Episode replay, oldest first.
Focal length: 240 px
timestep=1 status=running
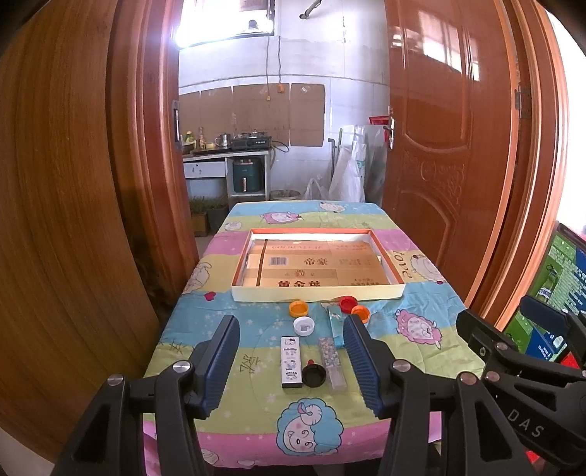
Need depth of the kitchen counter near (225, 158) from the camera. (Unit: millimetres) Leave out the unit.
1770
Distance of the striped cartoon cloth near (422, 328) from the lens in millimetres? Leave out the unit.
317
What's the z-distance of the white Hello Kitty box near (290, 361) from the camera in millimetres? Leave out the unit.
268
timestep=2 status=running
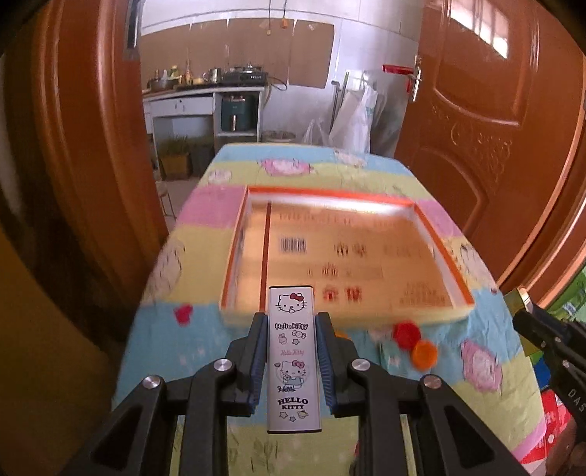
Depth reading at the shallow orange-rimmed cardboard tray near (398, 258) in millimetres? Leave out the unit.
310
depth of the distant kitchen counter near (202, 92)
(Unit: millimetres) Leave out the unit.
1319
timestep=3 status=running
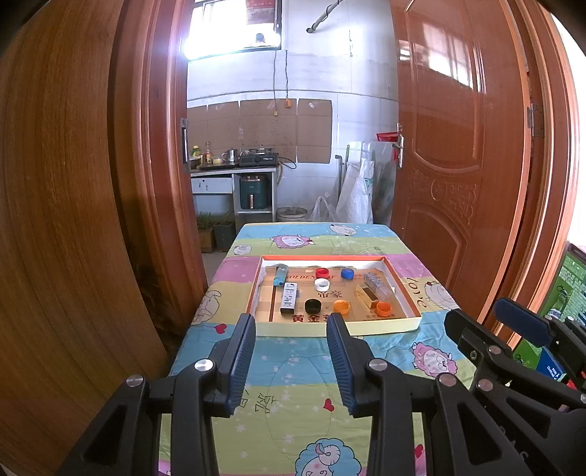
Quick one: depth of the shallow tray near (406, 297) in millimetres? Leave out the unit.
408
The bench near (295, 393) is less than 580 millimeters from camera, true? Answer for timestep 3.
yes
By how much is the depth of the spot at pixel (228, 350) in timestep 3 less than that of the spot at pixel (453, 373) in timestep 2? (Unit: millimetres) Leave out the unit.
102
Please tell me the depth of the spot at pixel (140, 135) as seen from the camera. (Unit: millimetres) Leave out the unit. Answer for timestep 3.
253
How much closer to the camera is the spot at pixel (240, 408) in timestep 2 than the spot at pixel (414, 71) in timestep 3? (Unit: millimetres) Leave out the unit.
766
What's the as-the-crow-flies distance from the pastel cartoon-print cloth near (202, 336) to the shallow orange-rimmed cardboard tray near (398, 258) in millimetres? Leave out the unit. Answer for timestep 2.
267
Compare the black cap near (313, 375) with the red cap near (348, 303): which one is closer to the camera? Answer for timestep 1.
black cap
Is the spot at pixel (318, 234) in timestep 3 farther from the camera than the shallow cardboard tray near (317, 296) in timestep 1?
yes
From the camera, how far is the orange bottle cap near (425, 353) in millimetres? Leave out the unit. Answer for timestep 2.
195
